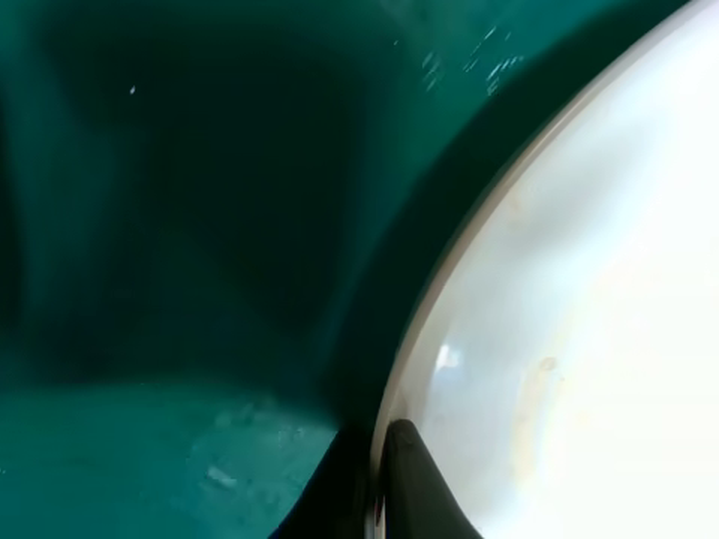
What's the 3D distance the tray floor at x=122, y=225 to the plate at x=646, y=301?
9.3 centimeters
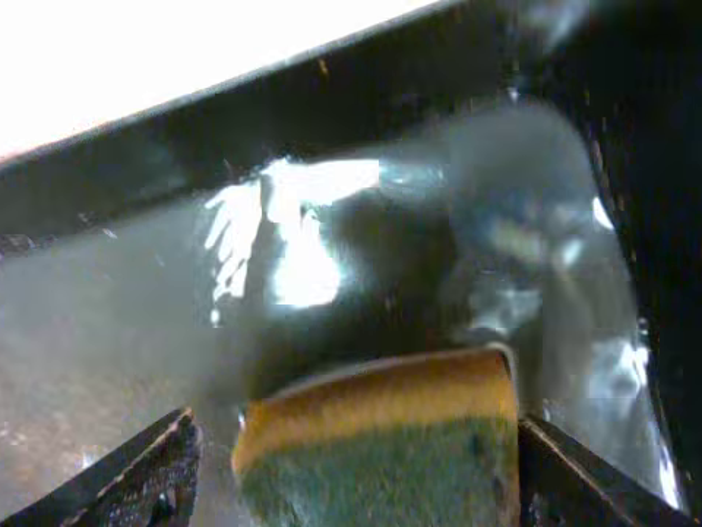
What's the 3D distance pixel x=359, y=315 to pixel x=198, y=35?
7.1 centimeters
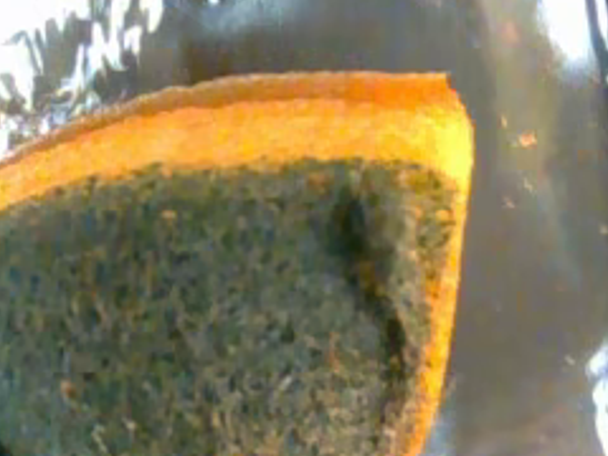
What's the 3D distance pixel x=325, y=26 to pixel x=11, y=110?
5.9 centimeters
